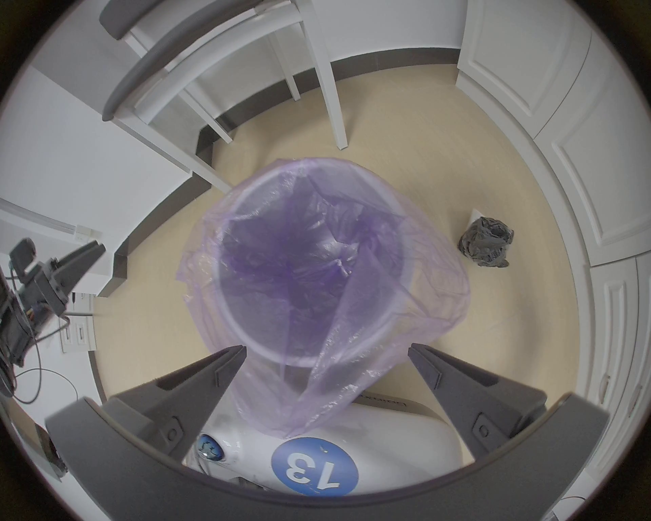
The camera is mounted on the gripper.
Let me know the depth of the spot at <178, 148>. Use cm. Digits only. 24.6
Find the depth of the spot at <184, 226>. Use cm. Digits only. 56.9
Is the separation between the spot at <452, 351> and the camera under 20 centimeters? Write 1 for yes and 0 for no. 0
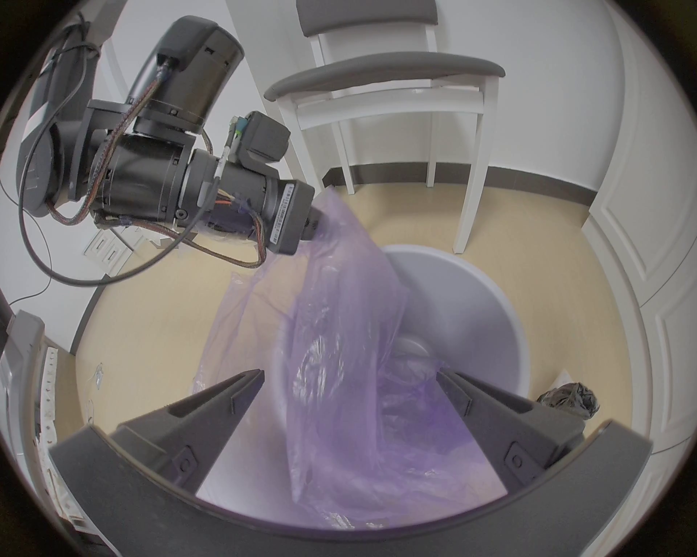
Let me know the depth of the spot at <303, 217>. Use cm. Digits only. 12.1
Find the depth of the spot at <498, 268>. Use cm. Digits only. 41.7
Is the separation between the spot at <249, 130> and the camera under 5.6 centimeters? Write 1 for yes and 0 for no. 0
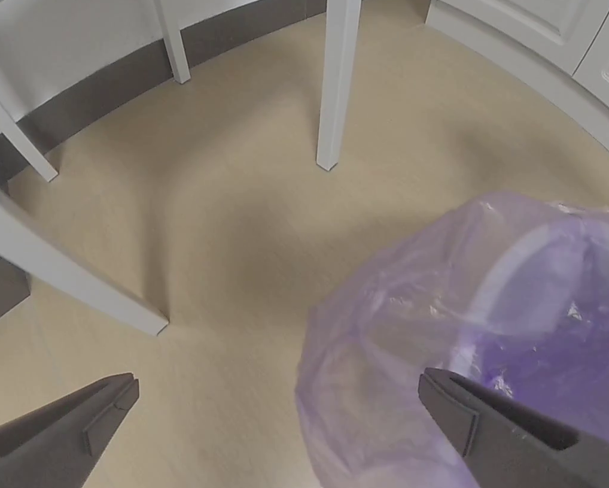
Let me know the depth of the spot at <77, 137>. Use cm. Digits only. 49.0
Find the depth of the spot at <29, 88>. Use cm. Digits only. 37.2
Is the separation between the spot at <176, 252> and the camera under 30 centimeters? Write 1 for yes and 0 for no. 0
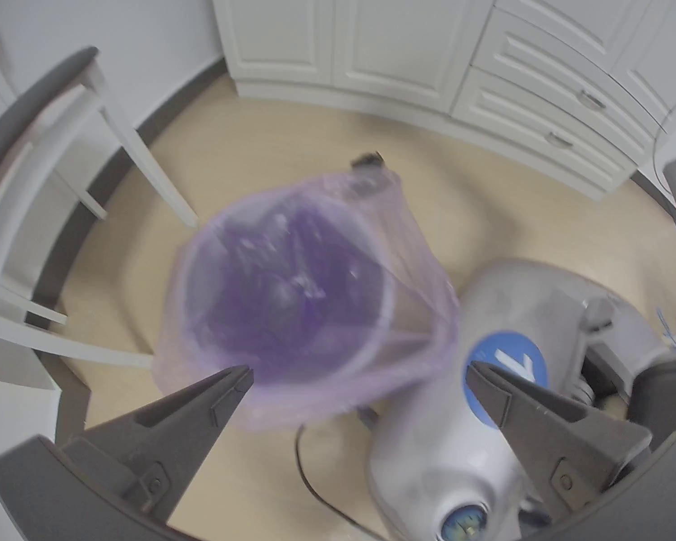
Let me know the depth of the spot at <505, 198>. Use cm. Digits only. 59.8
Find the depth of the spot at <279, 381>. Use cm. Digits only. 19.9
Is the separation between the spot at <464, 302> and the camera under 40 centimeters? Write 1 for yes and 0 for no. 1
